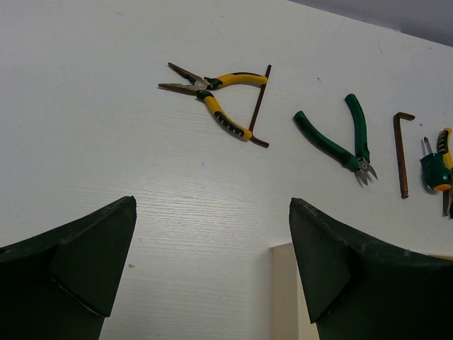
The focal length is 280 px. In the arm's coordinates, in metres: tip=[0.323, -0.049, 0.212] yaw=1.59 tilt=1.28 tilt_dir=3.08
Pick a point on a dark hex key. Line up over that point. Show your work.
Dark hex key: pixel (257, 106)
Going straight down, the gripper lands at: (174, 248)
Gap right in the image ≈ 0.111 m
Gap up in the image ≈ 0.212 m
Image right, in the arm's axes = (cos(yaw), sin(yaw)) = (cos(1.59), sin(1.59)) = (-0.019, 1.000)
Image up, in the arm's axes = (-sin(yaw), cos(yaw)) = (-1.000, -0.019)
Move = gap right × image right + gap up × image up = 0.111 × (-0.019, 1.000) + 0.212 × (-1.000, -0.019) = (-0.214, 0.107) m
Goal = tip + move = (0.323, -0.049) + (-0.214, 0.107) = (0.109, 0.058) m
Length of the move = √((-0.214)² + 0.107²) = 0.239 m
Lined up already (within 0.02 m)? 0.239 ≥ 0.02, so no
